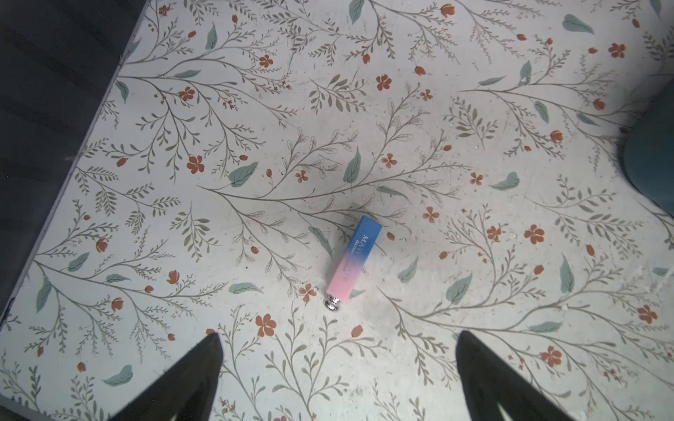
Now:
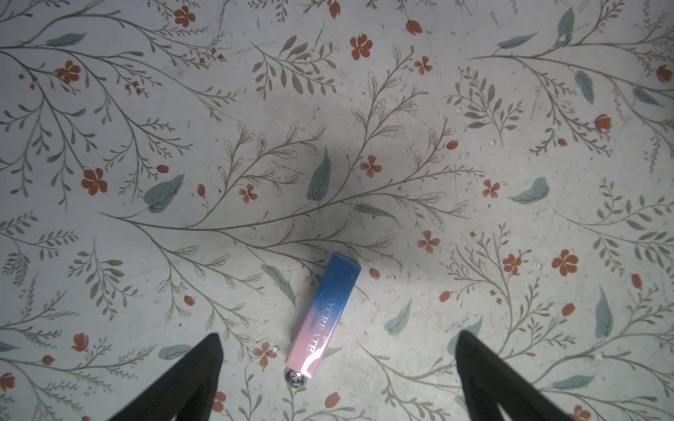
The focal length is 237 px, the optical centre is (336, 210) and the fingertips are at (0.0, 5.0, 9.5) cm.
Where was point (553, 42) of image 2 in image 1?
[517, 82]
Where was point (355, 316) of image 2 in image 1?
[375, 267]
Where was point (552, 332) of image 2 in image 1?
[527, 286]
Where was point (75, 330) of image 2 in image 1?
[171, 268]
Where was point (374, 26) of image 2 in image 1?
[393, 70]
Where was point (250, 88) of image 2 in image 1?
[307, 107]
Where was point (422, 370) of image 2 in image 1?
[426, 311]
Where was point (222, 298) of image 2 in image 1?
[278, 249]
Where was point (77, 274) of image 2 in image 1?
[177, 228]
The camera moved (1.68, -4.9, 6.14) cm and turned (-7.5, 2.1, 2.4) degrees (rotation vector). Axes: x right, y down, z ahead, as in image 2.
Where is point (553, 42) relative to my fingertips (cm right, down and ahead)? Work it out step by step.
Match in image 1: (517, 82)
Lens distortion: small
Without the rotation = (517, 82) rotated by (7.5, -2.1, -2.4) degrees = (512, 35)
Disparity in x = 512 - 553 = -41 px
Pixels from centre = 512 - 336 = 176 px
Depth = (focal length * move right - pixels from centre * move ahead) / disparity = (237 * 1.68 - 176 * 6.14) / (-41) = (398.16 - 1080.64) / (-41) = -682.48 / (-41) = 16.6 cm
Right of the camera ~ 15.2 cm
Down from the camera ~ -11.1 cm
Offset = (right, down, depth) - fingertips = (15.2, -11.1, 16.6) - (0.0, 5.0, 9.5) = (15.2, -16.1, 7.1) cm
Between the fingers? no
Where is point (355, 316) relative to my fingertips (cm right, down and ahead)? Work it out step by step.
Match in image 1: (375, 267)
Lens distortion: small
Without the rotation = (375, 267) rotated by (7.5, -2.1, -2.4) degrees = (367, 233)
Disparity in y = 233 - 316 = -83 px
Pixels from centre = 233 - 210 = 23 px
Depth = (focal length * move down - pixels from centre * move ahead) / disparity = (237 * (-4.9) - 23 * 6.14) / (-83) = (-1161.3 - 141.22) / (-83) = -1302.52 / (-83) = 15.7 cm
Right of the camera ~ 1.2 cm
Down from the camera ~ 6.6 cm
Offset = (right, down, depth) - fingertips = (1.2, 6.6, 15.7) - (0.0, 5.0, 9.5) = (1.2, 1.6, 6.2) cm
Between the fingers? no
